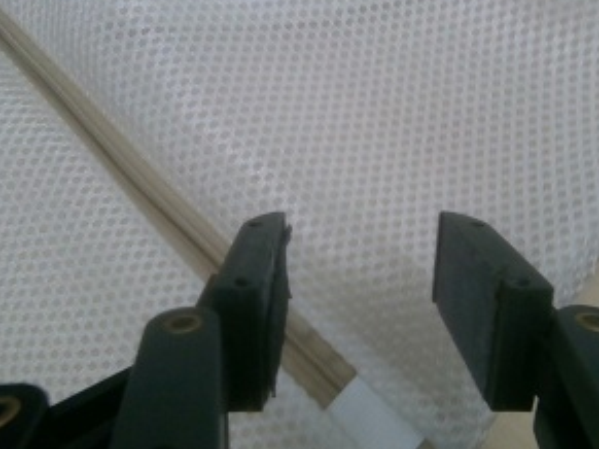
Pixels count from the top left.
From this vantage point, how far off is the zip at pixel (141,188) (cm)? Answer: 16.8 cm
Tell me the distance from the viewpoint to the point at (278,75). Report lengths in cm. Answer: 17.5 cm
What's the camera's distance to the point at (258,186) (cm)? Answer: 15.8 cm
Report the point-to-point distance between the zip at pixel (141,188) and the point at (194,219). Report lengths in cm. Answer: 2.6 cm
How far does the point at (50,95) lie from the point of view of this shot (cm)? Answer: 18.9 cm
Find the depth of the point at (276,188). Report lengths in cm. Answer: 15.7 cm
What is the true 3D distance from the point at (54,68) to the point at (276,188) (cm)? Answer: 11.3 cm
